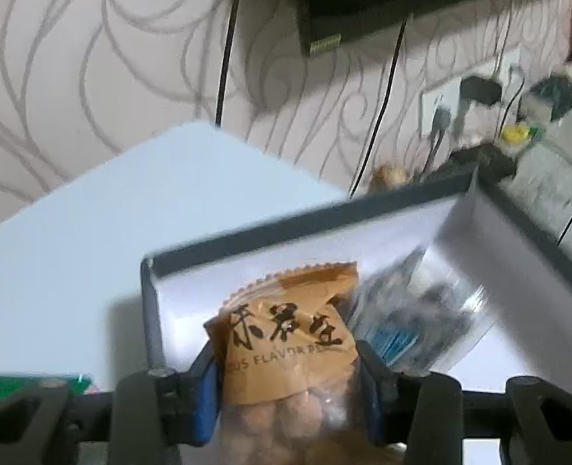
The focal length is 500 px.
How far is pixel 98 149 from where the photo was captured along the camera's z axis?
19.18 inches

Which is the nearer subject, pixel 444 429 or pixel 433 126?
pixel 444 429

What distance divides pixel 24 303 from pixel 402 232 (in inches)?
8.68

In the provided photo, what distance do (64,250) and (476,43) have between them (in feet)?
2.580

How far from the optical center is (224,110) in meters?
0.563

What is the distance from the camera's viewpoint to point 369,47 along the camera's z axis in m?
0.654

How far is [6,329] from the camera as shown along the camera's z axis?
25.3 centimetres

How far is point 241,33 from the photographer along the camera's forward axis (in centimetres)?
52.5

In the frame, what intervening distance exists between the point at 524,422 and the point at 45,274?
0.284m

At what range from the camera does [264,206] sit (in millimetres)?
308

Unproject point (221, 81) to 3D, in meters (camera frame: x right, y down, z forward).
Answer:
(-0.072, -0.169, 0.538)

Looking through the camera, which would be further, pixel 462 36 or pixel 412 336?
pixel 462 36

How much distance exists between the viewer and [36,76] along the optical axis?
41.0cm

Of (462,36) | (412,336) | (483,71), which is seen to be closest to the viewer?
(412,336)

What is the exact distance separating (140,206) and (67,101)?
7.77 inches

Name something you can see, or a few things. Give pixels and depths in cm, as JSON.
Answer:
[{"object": "brown peanut packet", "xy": [287, 347], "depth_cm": 11.9}]

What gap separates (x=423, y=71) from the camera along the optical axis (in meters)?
0.748

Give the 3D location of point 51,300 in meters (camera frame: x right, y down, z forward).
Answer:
(-0.136, 0.040, 0.266)
